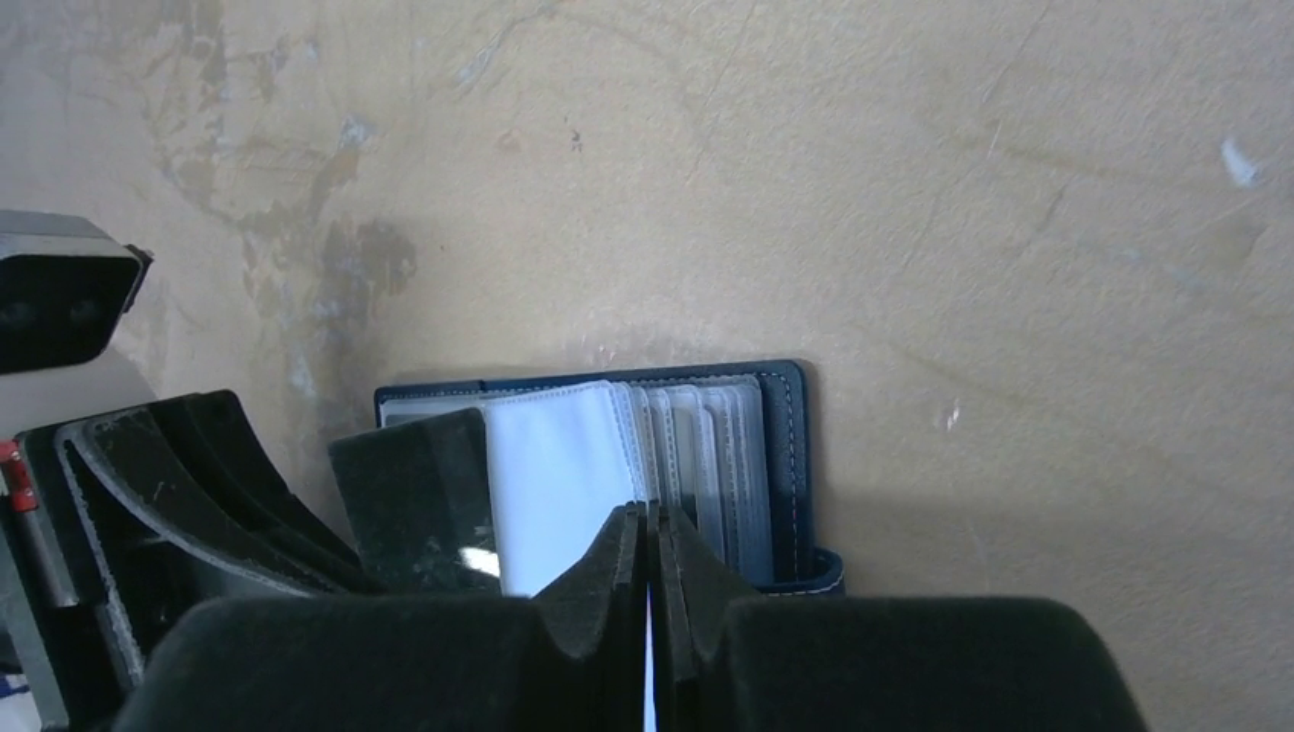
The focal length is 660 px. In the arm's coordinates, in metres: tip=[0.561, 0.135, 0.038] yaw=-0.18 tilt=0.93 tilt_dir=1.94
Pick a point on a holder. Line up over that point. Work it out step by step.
Holder: at (788, 458)
Spot straight below the gripper: (706, 517)
Error right in the picture ≈ 0.022 m
Error up in the picture ≈ 0.016 m
Picture right, in the arm's axes = (cos(yaw), sin(yaw)) = (cos(-0.18), sin(-0.18)) = (0.984, -0.179)
Picture up, in the arm's axes = (-sin(yaw), cos(yaw)) = (0.179, 0.984)
Move = error right × picture right + error up × picture up = 0.022 × (0.984, -0.179) + 0.016 × (0.179, 0.984) = (0.025, 0.012) m
New position = tip + move = (0.561, 0.135) + (0.025, 0.012) = (0.586, 0.147) m
Distance to move = √(0.025² + 0.012²) = 0.028 m
Lined up before the move (within 0.02 m)? 0.028 ≥ 0.02, so no
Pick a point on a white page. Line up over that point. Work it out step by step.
White page: at (550, 473)
Spot straight below the gripper: (706, 517)
Error right in the picture ≈ -0.039 m
Error up in the picture ≈ 0.009 m
Picture right, in the arm's axes = (cos(yaw), sin(yaw)) = (cos(-0.18), sin(-0.18)) = (0.984, -0.179)
Picture up, in the arm's axes = (-sin(yaw), cos(yaw)) = (0.179, 0.984)
Move = error right × picture right + error up × picture up = -0.039 × (0.984, -0.179) + 0.009 × (0.179, 0.984) = (-0.037, 0.016) m
New position = tip + move = (0.561, 0.135) + (-0.037, 0.016) = (0.524, 0.151) m
Distance to move = √((-0.037)² + 0.016²) = 0.040 m
Lined up before the move (within 0.02 m)? 0.040 ≥ 0.02, so no
